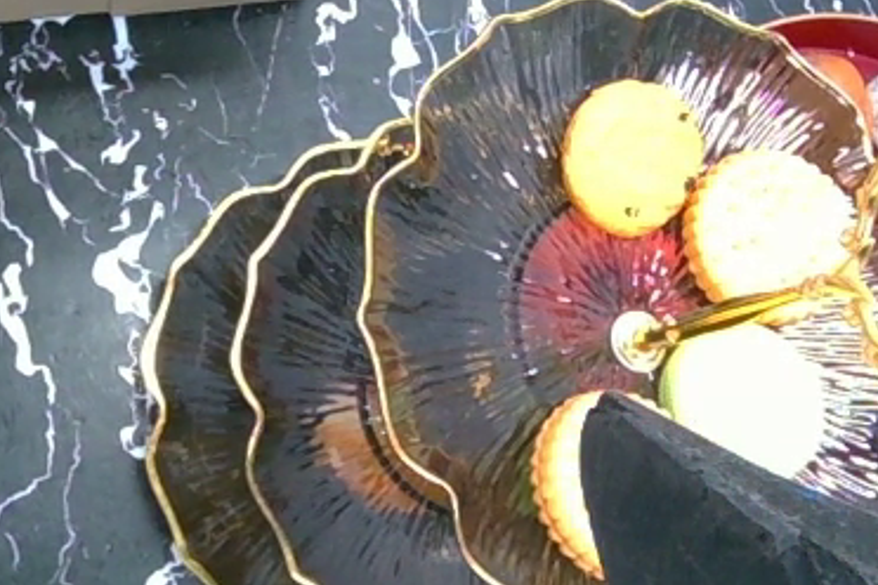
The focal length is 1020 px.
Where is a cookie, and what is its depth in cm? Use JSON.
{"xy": [628, 137], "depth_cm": 27.2}
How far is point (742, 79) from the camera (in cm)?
28.2
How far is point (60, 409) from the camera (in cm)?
47.3
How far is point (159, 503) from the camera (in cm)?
43.8
